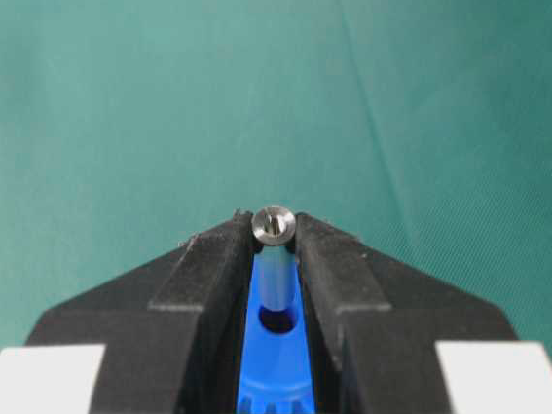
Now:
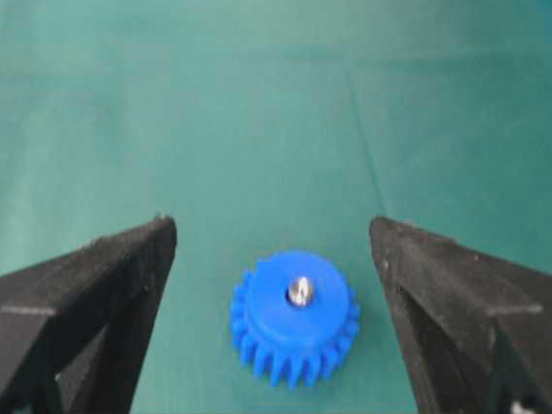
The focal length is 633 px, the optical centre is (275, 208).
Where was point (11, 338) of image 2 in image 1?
on the gripper
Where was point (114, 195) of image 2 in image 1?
[28, 169]
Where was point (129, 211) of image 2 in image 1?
[49, 191]
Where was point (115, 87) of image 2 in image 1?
[28, 21]
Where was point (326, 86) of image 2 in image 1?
[307, 11]
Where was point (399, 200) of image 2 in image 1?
[407, 160]
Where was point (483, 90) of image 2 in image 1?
[508, 10]
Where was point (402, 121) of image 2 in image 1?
[407, 54]
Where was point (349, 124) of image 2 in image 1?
[339, 60]
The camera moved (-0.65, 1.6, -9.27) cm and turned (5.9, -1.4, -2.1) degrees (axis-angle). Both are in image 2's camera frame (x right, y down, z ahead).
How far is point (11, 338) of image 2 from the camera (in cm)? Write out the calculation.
Same point in image 1: it moves with the camera, so can't triangulate
Depth ~ 7.9 cm
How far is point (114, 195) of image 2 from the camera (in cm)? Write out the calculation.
Same point in image 1: (28, 169)
Lens distortion: small
With the camera's turn undone = (28, 169) rotated by (-5.9, 1.4, 2.1) degrees = (46, 226)
Shift in x = 46 - 114 = -68 px
Pixels from centre = 46 - 275 = -229 px
Depth = (focal length * move right - pixels from centre * move ahead) / shift = (633 * (-0.65) - (-229) * (-9.27)) / (-68) = (-411.45 - 2122.83) / (-68) = -2534.28 / (-68) = 37.3 cm
